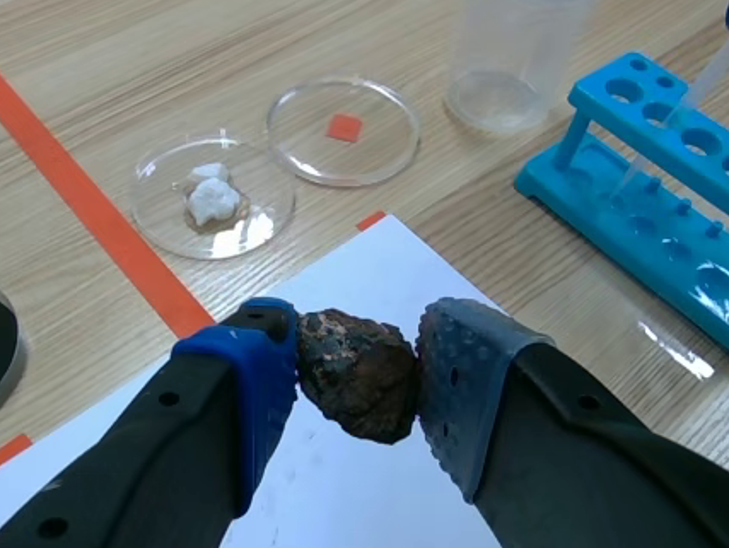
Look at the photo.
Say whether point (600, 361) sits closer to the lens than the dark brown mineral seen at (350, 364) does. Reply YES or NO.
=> NO
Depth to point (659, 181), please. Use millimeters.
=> Depth: 392 mm.
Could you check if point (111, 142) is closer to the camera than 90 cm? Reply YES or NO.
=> YES
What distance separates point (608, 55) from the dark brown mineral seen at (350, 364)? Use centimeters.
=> I get 43.1 cm.
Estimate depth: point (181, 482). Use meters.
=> 0.092 m.
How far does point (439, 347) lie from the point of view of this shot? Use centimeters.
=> Around 13.5 cm.
